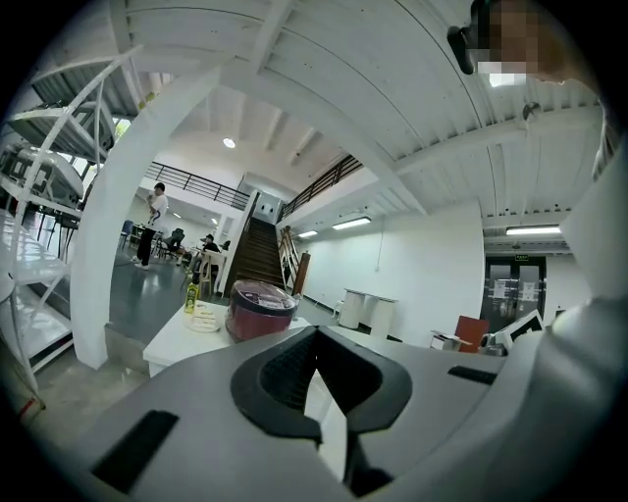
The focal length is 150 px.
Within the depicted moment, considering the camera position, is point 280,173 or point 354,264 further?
point 280,173

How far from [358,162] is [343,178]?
0.555 metres

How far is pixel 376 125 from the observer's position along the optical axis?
4.372 ft

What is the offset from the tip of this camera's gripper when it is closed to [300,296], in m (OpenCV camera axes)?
(-0.098, 0.253, 0.929)

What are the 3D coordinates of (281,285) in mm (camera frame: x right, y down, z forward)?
(-810, 803, 3635)

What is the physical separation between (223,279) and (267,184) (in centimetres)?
639.5

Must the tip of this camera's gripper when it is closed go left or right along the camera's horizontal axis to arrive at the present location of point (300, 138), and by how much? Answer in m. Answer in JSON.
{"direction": "left", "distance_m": 0.570}

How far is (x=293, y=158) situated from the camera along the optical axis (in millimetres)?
6758

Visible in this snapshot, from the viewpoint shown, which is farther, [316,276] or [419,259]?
[316,276]

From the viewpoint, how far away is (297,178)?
7486 mm

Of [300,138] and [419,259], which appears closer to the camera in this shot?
[419,259]

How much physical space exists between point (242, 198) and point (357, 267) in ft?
19.284

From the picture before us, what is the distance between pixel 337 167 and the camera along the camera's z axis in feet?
11.565

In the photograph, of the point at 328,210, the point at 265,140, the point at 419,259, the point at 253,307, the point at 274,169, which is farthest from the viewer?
the point at 274,169

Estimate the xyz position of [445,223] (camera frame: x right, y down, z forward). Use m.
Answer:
(2.314, -0.542, 2.057)

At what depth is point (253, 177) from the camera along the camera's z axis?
6.827 metres

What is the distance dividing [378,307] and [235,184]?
7390mm

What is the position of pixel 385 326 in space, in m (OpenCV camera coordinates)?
(1.200, 1.224, 2.196)

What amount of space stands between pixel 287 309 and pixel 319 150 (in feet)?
24.133

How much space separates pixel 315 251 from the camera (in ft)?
17.888

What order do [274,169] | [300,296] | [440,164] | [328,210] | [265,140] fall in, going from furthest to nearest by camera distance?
[274,169]
[265,140]
[328,210]
[440,164]
[300,296]

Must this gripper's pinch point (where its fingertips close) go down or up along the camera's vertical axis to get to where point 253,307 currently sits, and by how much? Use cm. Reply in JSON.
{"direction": "down", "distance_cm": 12.1}

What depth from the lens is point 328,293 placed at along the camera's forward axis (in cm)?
422.3

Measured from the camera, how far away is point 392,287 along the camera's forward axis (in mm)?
2663

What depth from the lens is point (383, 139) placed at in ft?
4.917

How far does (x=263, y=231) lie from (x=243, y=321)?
18.764 feet

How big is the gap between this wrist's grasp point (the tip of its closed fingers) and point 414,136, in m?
2.240
